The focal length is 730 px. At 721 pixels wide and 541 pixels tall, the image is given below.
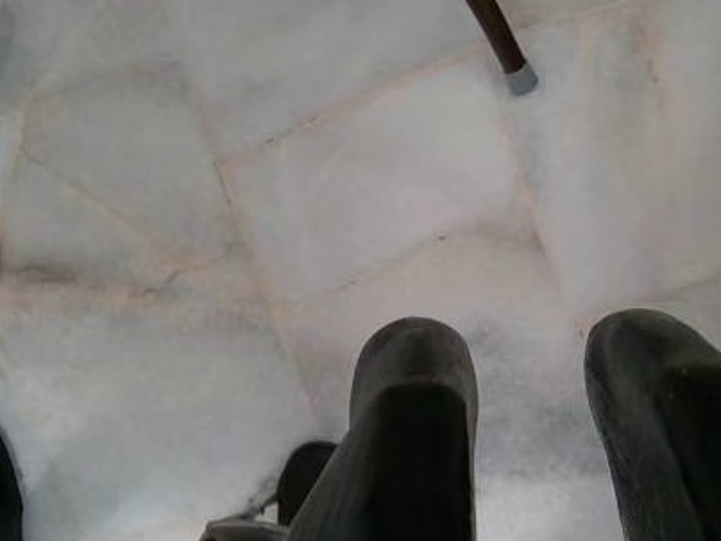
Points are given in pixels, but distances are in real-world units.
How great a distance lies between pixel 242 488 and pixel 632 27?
1.807 feet

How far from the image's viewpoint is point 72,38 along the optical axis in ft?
2.234

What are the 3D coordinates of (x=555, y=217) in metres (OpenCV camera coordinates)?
(0.179, -0.048, 0.649)

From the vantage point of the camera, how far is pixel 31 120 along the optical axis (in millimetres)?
679

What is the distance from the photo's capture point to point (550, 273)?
646 millimetres

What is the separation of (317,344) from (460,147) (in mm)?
221

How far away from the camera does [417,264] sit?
2.138ft

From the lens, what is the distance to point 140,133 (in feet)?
2.206

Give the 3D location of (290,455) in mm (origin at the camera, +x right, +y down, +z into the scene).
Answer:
(-62, 167, 644)

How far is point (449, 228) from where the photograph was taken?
25.68 inches

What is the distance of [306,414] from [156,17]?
38.2 cm

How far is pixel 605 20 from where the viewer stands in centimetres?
65.6

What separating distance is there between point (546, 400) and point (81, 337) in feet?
1.384

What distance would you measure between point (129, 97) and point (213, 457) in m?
0.331

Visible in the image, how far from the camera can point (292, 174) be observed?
66.2 cm

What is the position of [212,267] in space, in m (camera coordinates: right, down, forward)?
(-0.132, -0.001, 0.661)

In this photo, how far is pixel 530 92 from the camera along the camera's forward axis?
657 millimetres

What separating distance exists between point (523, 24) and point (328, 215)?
251mm
